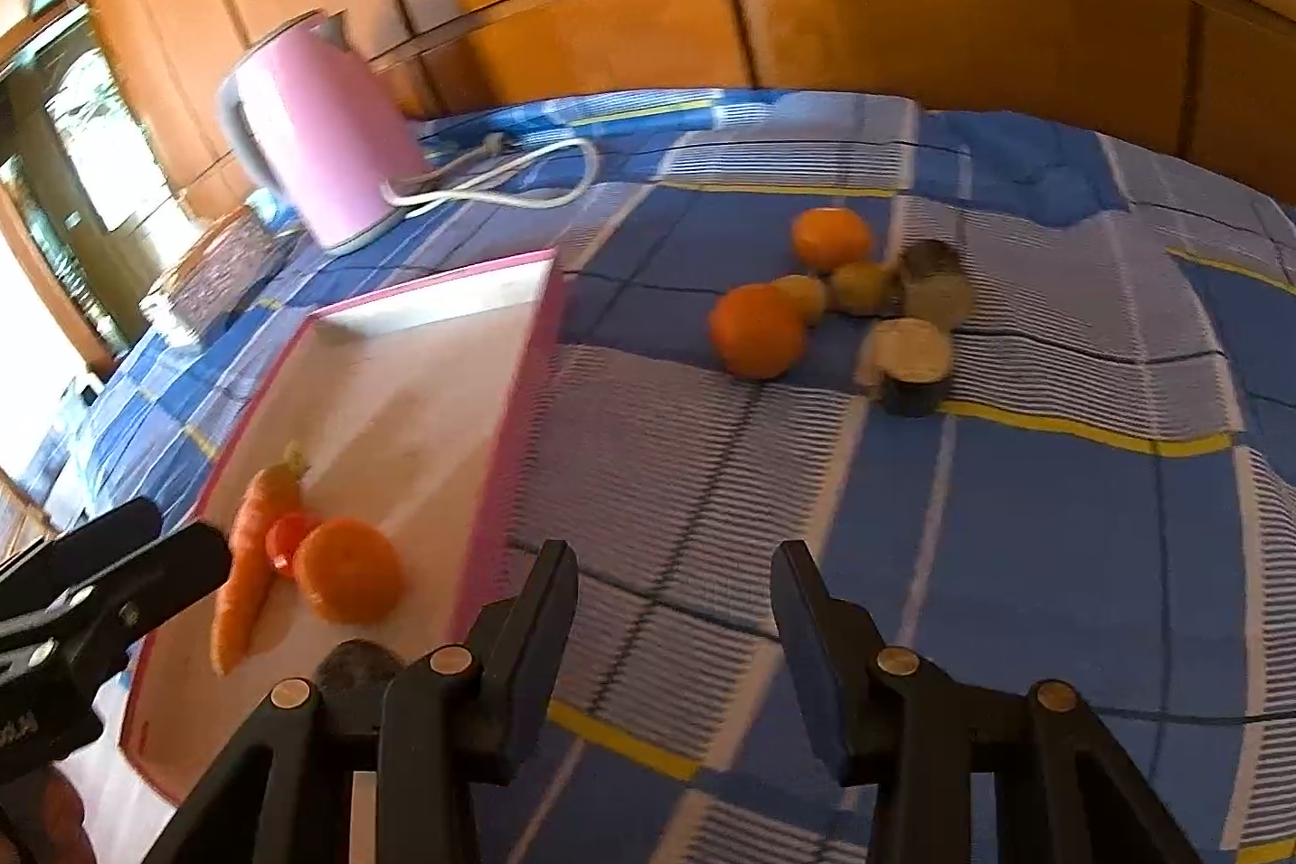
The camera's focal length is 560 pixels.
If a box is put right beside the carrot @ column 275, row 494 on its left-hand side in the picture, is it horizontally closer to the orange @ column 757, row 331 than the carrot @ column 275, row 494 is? no
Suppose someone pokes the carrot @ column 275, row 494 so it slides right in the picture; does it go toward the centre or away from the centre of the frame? toward the centre
